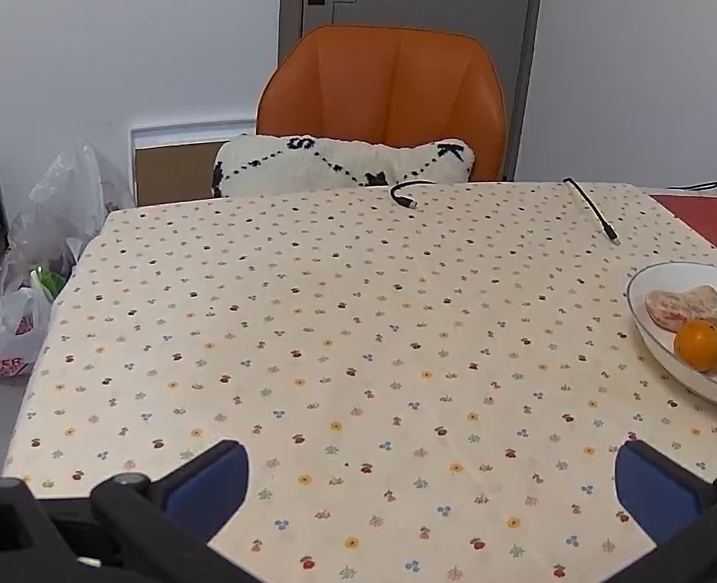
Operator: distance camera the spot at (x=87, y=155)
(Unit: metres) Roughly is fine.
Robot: Its depth is about 1.54 metres.
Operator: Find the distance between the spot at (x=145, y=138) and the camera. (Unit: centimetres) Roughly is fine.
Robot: Maybe 173 centimetres.
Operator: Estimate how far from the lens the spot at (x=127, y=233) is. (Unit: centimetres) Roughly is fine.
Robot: I'd estimate 58 centimetres.
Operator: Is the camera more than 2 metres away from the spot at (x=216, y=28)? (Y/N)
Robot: N.
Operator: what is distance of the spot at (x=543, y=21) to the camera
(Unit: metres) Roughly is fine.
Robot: It's 1.76 metres away.
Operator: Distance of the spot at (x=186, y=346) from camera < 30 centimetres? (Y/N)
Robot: N.
